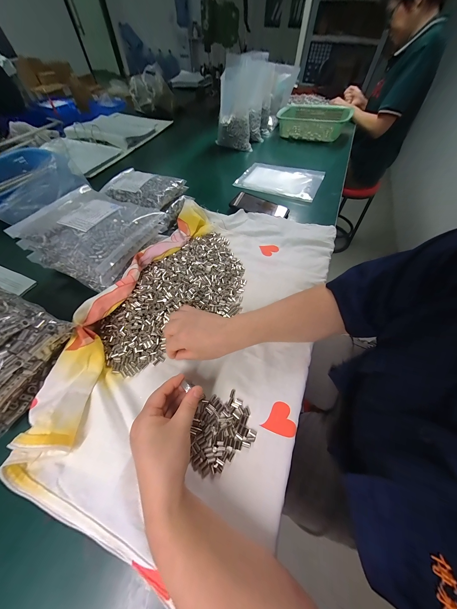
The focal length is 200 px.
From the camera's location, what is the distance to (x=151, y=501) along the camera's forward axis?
0.185 m

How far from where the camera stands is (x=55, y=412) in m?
0.254

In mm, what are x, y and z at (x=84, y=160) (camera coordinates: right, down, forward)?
(-608, -609, 838)

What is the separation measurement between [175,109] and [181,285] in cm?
126.0

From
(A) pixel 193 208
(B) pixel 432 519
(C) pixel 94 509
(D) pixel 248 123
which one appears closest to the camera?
(B) pixel 432 519

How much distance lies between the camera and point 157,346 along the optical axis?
34.3 cm

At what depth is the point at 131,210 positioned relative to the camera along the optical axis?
0.408 meters

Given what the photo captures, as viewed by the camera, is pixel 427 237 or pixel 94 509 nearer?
pixel 94 509

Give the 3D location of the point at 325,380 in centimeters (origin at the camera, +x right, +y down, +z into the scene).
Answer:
(21.6, 16.9, 44.2)

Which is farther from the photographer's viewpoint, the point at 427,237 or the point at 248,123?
the point at 427,237

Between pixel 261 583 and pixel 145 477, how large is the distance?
13.2 centimetres

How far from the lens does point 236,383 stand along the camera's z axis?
0.312 m

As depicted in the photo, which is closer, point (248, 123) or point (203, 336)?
point (203, 336)

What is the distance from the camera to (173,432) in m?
0.218

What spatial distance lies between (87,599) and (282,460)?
0.240m

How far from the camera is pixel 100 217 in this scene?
0.379 meters

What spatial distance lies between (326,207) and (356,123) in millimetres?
696

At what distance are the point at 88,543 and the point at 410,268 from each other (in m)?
0.468

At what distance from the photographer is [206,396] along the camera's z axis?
0.301 m

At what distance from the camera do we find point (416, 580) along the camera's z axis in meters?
0.155

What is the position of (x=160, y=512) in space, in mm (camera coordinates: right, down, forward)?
(-61, 188, 179)

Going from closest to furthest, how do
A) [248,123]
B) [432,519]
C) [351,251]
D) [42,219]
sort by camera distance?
[432,519] < [42,219] < [248,123] < [351,251]

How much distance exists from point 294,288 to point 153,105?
4.344 feet
